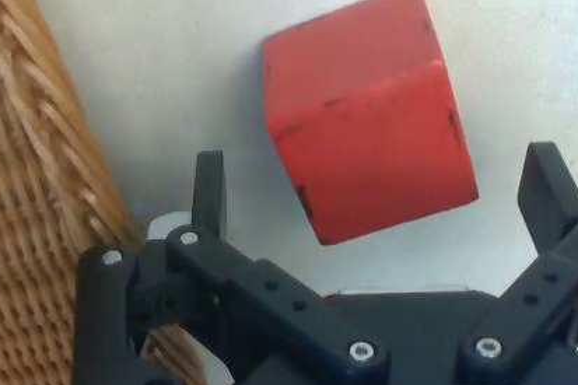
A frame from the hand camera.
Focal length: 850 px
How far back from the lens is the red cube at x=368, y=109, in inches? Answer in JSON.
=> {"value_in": 8.6}
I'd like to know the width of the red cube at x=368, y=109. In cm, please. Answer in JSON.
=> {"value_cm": 4.7}
